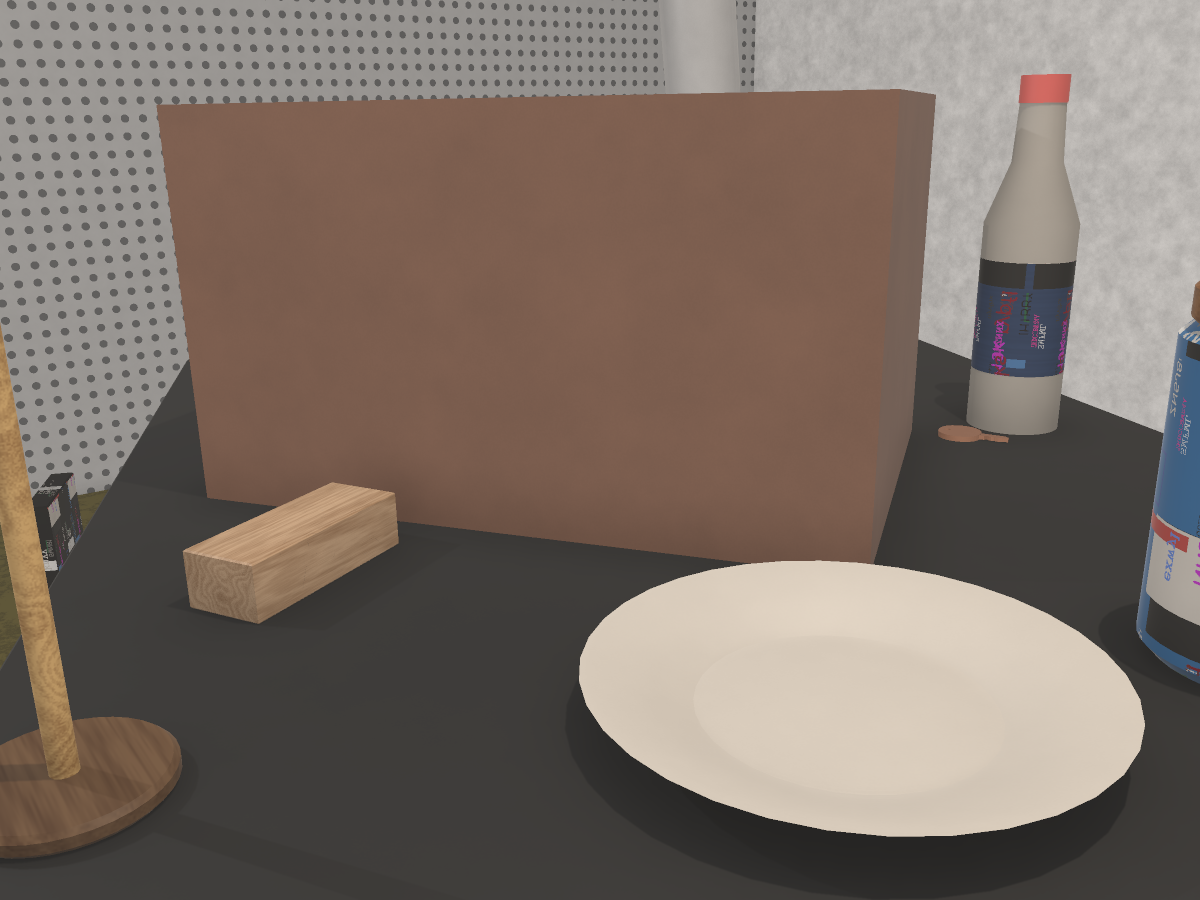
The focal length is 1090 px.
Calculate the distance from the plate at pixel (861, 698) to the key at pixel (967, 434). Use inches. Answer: roughly 14.6 inches
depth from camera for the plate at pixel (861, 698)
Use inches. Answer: roughly 15.9 inches
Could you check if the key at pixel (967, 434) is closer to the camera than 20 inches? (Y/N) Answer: N
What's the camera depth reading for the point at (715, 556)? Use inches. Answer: roughly 21.3 inches
